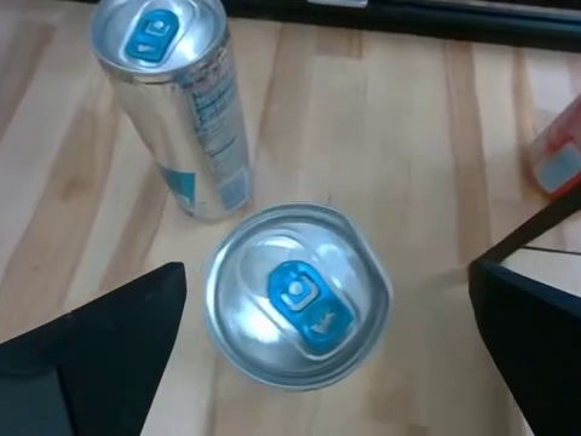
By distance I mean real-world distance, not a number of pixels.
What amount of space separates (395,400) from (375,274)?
14.0 cm

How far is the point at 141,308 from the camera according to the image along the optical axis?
8.0cm

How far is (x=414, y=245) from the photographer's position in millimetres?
257

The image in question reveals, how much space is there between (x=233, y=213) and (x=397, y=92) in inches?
6.46

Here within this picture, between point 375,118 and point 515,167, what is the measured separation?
107 millimetres

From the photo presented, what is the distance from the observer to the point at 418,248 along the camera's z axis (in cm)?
25.6

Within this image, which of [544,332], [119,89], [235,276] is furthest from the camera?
[119,89]

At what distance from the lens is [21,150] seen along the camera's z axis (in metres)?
0.28

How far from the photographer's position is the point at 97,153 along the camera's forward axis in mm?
285

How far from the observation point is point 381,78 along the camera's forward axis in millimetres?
316

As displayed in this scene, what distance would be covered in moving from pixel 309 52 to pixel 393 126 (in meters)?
0.10

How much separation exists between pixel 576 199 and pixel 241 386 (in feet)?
0.61

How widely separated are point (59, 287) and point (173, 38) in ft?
0.58

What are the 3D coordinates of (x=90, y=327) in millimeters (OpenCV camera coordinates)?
(-34, 19, 68)

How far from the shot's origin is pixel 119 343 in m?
0.07

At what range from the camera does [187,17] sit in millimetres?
154

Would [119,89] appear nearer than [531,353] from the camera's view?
No

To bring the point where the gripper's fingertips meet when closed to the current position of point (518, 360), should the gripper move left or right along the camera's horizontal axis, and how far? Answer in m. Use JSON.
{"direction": "right", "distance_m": 0.042}

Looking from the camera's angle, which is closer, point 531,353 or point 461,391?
point 531,353

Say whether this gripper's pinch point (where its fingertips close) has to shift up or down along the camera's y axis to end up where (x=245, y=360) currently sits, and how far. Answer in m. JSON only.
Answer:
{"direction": "down", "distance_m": 0.021}

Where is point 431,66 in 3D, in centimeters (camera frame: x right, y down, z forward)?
(11.7, -12.6, 32.2)

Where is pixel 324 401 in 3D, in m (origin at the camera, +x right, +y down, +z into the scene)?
(0.019, 0.102, 0.219)

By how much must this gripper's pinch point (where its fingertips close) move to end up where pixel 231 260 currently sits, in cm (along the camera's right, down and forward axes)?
(-3.0, -0.5, 0.6)

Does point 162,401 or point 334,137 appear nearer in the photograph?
point 162,401

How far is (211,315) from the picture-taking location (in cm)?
11.1

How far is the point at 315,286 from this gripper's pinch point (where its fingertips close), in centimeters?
0.6

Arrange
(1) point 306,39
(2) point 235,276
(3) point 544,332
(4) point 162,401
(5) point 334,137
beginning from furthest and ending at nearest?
1. (1) point 306,39
2. (5) point 334,137
3. (4) point 162,401
4. (2) point 235,276
5. (3) point 544,332
